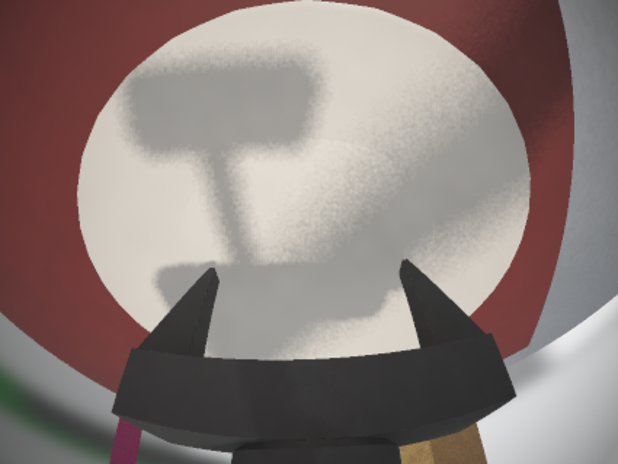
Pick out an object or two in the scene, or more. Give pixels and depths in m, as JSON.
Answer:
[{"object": "plate", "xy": [303, 179], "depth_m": 0.123}]

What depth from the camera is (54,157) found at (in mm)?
107

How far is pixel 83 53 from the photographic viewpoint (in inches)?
3.08

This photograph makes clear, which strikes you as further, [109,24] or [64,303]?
[64,303]

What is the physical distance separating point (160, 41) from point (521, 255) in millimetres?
254

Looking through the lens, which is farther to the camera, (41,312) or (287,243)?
(41,312)

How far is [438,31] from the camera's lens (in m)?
0.086

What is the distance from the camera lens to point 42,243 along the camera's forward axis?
14.4 centimetres

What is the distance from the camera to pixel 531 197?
0.459ft

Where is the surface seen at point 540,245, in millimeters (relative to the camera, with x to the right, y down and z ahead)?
(178, 13, 169)

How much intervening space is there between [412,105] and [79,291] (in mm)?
261

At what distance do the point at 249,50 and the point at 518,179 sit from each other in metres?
0.130

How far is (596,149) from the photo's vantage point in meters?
1.087

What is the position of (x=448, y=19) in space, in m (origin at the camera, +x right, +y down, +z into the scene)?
(0.058, -0.084, 0.082)

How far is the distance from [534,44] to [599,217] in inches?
104.65

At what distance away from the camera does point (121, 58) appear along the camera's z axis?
8.4 cm

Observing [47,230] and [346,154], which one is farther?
[47,230]

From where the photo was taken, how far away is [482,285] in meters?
0.161
